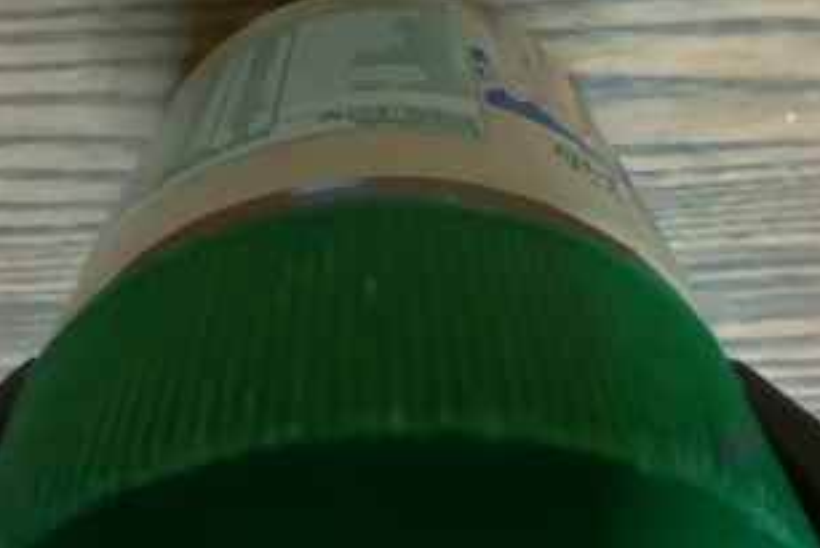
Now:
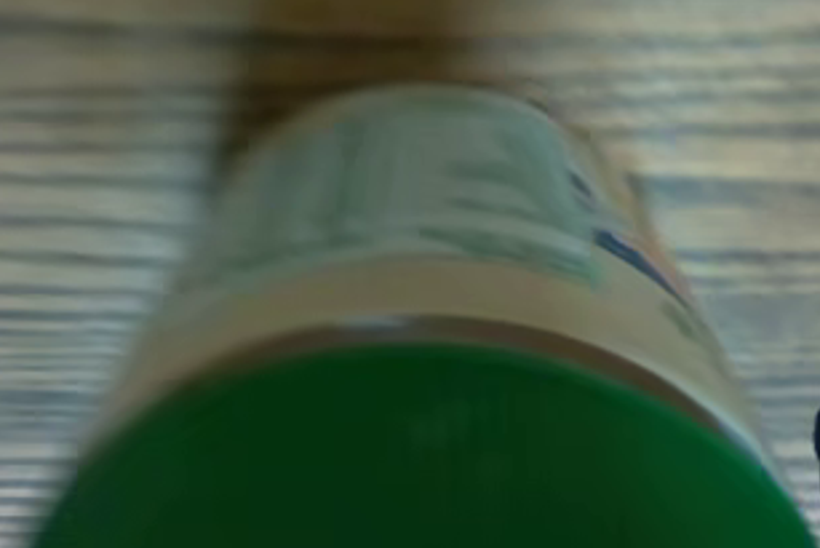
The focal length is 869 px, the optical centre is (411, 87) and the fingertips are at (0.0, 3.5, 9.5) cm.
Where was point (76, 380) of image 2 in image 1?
[52, 290]
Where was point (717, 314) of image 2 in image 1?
[652, 204]
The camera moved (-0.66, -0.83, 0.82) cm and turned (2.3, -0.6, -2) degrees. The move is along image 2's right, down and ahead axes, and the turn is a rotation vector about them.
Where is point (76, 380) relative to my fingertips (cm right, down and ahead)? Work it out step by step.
In image 1: (52, 290)
Lens distortion: small
With the camera's turn undone = (52, 290) rotated by (-2.3, 0.6, 2) degrees = (52, 314)
Parallax in y = 314 - 380 = -66 px
Pixels from centre = 314 - 87 = 227 px
Depth = (focal length * move down - pixels from centre * move ahead) / parallax = (869 * (-0.83) - 227 * 0.82) / (-66) = (-721.27 - 186.14) / (-66) = -907.41 / (-66) = 13.7 cm
Right of the camera = (x - centre x) * depth / focal length = (76 - 411) * 13.7 / 869 = -5.3 cm
Down from the camera = (y - centre y) * depth / focal length = (380 - 87) * 13.7 / 869 = 4.6 cm
Offset = (right, down, depth) - fingertips = (-5.3, 4.6, 13.7) - (0.0, 3.5, 9.5) = (-5.3, 1.1, 4.2) cm
Between the fingers? no
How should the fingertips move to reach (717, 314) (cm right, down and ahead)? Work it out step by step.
In image 1: (652, 204)
Lens distortion: small
With the camera's turn undone = (652, 204) rotated by (-2.3, 0.6, 2) degrees = (659, 249)
Parallax in y = 249 - 314 = -65 px
Pixels from centre = 249 - 87 = 162 px
Depth = (focal length * move down - pixels from centre * move ahead) / parallax = (869 * (-0.83) - 162 * 0.82) / (-65) = (-721.27 - 132.84) / (-65) = -854.11 / (-65) = 13.1 cm
Right of the camera = (x - centre x) * depth / focal length = (717 - 411) * 13.1 / 869 = 4.6 cm
Down from the camera = (y - centre y) * depth / focal length = (314 - 87) * 13.1 / 869 = 3.4 cm
Offset = (right, down, depth) - fingertips = (4.6, 3.4, 13.1) - (0.0, 3.5, 9.5) = (4.6, -0.1, 3.6) cm
Between the fingers? no
